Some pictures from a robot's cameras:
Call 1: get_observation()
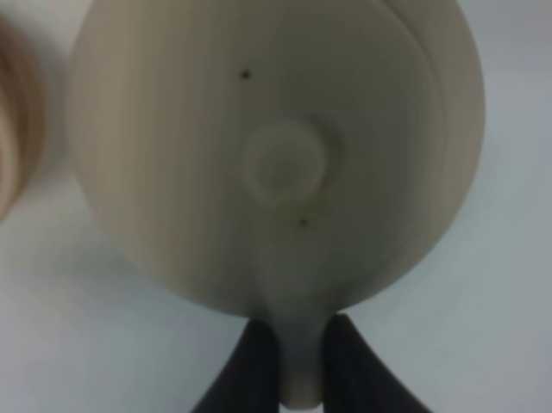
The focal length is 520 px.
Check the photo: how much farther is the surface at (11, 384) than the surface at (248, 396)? 10.7 centimetres
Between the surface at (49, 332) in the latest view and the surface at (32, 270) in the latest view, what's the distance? 2.6 centimetres
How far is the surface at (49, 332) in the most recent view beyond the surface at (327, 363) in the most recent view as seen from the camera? 8.9 centimetres
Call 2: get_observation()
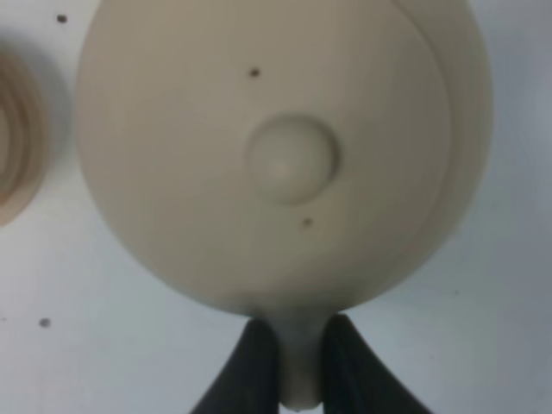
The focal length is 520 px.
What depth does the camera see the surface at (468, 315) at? 23.5 centimetres
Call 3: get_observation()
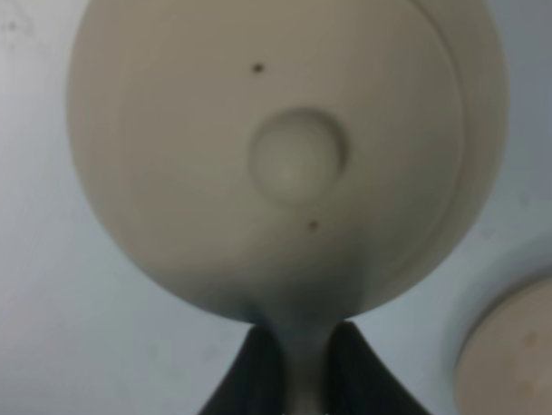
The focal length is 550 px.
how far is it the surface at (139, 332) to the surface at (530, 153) 19.5 centimetres
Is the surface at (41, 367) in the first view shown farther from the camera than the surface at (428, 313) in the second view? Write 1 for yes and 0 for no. 0
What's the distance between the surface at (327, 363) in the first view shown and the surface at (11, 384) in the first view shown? 14.2 centimetres
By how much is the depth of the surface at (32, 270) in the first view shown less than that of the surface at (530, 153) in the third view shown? 7.5 centimetres
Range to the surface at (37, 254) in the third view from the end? 17.9 centimetres
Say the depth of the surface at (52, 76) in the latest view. 20.5 centimetres
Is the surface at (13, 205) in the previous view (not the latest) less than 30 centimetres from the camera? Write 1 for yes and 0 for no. 1
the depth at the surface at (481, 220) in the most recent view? 26.2 centimetres
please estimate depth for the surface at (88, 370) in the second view 20.9 centimetres
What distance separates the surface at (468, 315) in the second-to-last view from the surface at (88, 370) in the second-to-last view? 16.2 centimetres
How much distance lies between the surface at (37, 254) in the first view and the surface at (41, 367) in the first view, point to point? 4.6 centimetres
